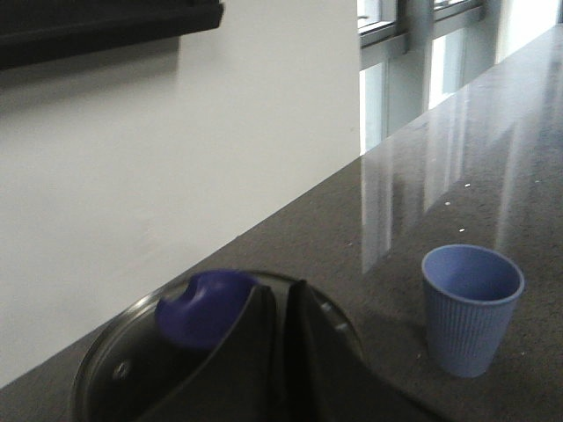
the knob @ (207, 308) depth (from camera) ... 24.1 centimetres
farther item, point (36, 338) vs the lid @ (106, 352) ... point (36, 338)
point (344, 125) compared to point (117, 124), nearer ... point (117, 124)
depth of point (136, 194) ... 48.6 centimetres
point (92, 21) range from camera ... 33.7 centimetres
